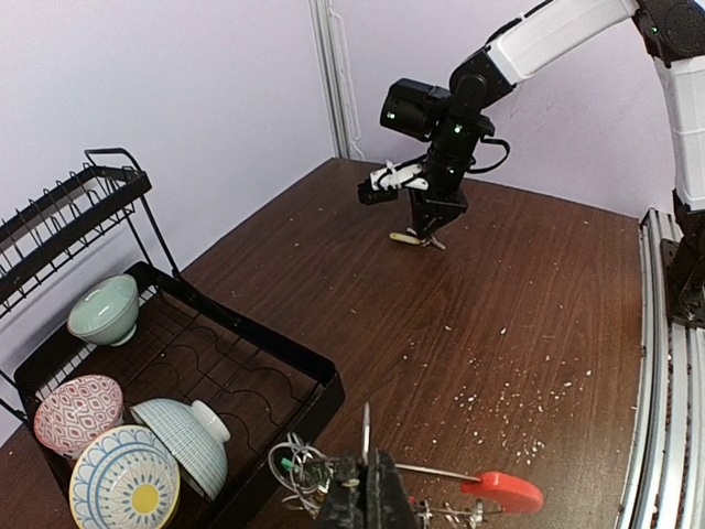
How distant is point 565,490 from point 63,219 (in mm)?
660

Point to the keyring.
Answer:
(366, 424)

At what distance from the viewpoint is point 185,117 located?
0.53m

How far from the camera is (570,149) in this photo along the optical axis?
0.61m

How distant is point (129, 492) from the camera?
0.27m

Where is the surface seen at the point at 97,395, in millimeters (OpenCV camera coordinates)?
(-322, 144, 354)

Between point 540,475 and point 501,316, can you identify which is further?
point 501,316

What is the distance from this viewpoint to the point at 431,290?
19.43 inches

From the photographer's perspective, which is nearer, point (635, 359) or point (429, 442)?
point (429, 442)

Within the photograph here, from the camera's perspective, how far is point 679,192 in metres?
0.36

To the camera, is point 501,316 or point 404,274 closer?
point 501,316

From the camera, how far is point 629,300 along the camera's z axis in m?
0.43

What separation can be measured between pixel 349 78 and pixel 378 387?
707mm

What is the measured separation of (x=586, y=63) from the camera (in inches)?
19.51

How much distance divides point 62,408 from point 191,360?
0.596ft

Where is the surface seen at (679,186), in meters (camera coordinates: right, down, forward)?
(0.411, -0.116, 0.352)

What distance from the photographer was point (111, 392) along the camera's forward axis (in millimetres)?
352

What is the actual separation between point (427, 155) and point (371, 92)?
16.54 inches
